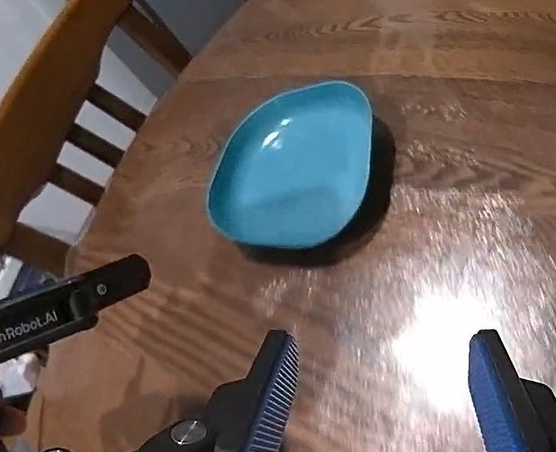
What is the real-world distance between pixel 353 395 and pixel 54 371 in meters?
0.309

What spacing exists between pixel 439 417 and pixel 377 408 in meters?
0.035

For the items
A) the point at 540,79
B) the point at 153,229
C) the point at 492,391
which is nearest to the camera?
the point at 492,391

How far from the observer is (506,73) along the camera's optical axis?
0.298 metres

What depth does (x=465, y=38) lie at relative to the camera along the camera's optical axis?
33.5 cm

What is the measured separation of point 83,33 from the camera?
56.6 cm

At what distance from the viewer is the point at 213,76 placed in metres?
0.499

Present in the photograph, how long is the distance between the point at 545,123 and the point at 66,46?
0.562 m

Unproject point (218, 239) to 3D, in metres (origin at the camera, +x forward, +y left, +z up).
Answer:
(0.367, 0.046, -0.011)

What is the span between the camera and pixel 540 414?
7.7 cm

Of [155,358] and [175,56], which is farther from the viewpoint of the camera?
[175,56]

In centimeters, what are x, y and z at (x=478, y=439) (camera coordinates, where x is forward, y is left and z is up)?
(20.3, -9.4, -10.7)

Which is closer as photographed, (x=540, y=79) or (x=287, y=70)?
(x=540, y=79)

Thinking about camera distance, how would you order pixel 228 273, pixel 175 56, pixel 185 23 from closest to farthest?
pixel 228 273 < pixel 175 56 < pixel 185 23

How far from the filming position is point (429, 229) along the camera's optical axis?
0.898 ft

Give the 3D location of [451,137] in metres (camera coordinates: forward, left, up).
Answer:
(0.297, -0.114, 0.059)

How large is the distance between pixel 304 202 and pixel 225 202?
6.3cm

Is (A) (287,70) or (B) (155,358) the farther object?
(A) (287,70)

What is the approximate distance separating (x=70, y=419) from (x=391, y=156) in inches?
13.57

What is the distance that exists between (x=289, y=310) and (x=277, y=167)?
0.379 ft

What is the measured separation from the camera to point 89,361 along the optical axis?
386 millimetres

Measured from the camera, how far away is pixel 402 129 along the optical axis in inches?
12.72

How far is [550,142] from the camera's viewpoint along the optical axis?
25.5cm
